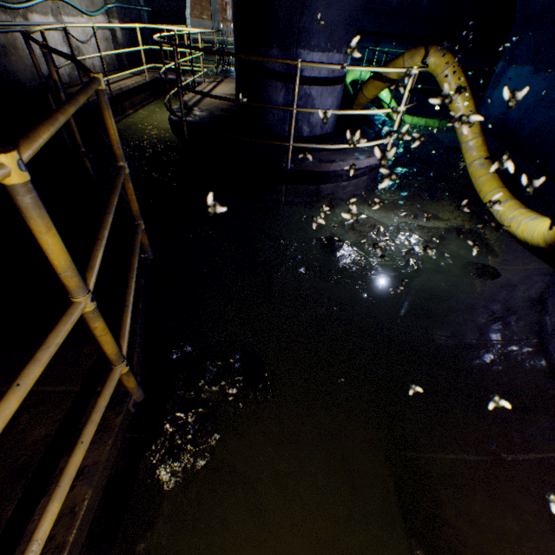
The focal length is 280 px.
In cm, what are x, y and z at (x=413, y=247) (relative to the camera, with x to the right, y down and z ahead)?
(206, -45, 418)

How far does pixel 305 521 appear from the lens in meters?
1.93

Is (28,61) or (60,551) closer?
(60,551)

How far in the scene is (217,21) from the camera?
2468cm

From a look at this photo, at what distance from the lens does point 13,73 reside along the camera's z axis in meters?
5.78

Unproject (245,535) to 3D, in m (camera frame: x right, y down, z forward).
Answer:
(-0.21, 1.72, 1.85)

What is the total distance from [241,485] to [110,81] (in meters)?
10.3

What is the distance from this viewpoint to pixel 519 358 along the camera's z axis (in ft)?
8.57

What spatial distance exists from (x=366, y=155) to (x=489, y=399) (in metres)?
3.97

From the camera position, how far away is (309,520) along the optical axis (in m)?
1.93

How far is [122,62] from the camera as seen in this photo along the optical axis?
31.4 ft

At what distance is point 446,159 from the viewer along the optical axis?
778cm

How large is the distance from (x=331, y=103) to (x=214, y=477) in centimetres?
598

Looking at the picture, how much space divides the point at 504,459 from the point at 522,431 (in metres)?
0.30

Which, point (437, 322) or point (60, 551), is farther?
point (437, 322)

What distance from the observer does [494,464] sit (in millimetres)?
2084

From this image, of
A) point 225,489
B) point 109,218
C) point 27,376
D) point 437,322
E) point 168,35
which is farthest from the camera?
point 168,35

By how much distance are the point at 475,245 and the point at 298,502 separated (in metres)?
2.16

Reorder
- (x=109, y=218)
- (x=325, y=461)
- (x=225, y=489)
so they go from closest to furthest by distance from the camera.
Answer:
(x=109, y=218) < (x=225, y=489) < (x=325, y=461)

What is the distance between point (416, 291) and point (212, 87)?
28.3ft

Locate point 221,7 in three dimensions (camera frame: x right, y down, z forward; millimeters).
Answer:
(-4826, -23593, 24306)

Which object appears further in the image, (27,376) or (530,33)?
(530,33)

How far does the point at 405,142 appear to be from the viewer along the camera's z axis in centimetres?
802
